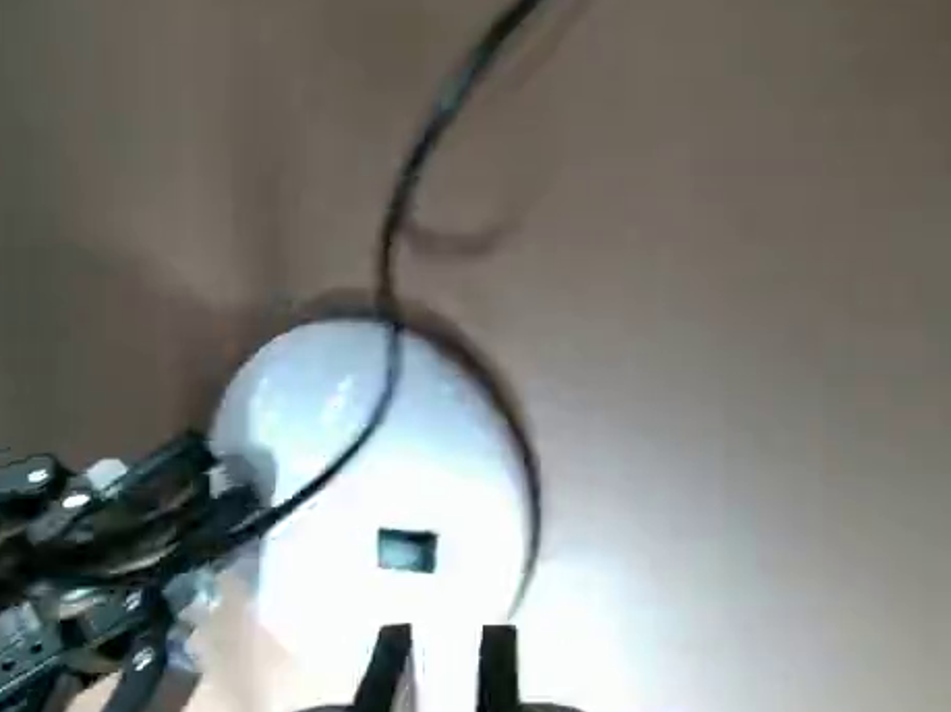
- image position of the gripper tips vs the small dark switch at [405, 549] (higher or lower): lower
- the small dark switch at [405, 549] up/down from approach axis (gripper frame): down 2 cm
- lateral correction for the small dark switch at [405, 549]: left
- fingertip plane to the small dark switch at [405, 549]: 13 cm
